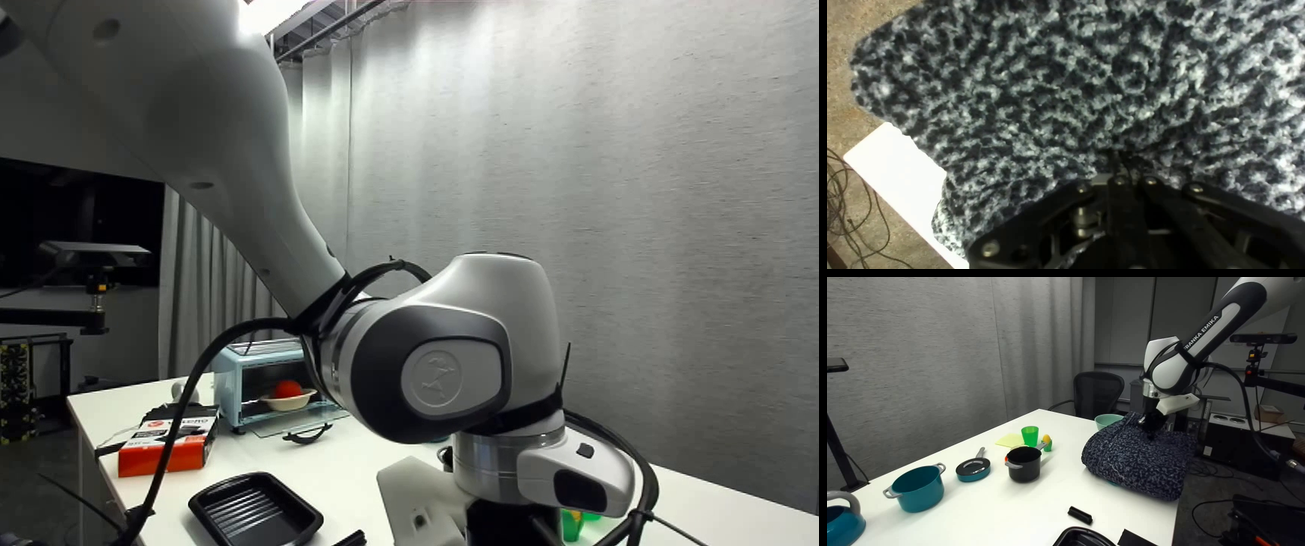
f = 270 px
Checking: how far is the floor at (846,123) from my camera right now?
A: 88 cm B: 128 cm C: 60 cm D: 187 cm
B
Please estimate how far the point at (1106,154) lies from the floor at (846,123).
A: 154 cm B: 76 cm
A
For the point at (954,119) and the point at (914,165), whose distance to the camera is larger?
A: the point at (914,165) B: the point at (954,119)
A
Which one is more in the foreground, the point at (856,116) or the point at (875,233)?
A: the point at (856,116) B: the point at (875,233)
A
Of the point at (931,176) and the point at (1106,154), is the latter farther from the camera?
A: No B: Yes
A
